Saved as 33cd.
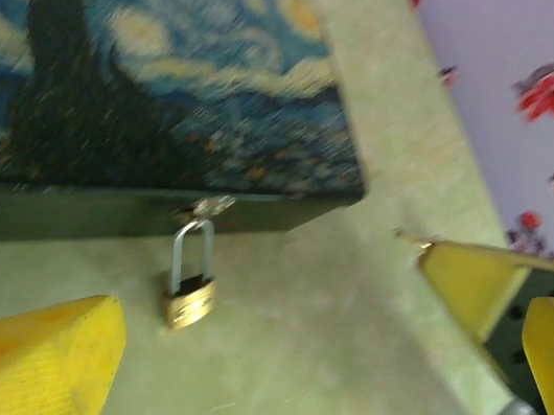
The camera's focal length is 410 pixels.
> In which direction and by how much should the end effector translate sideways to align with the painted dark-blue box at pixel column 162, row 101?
left by 8.3cm
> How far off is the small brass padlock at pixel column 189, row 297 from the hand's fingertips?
17.1cm
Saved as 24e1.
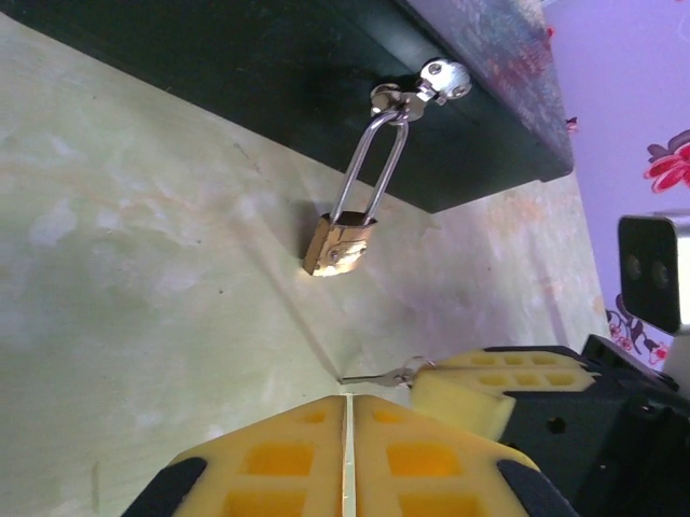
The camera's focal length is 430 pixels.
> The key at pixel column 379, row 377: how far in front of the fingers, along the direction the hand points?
7.9cm
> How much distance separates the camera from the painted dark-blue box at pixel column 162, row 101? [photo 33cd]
20.9cm
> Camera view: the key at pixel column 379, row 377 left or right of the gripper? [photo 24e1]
right
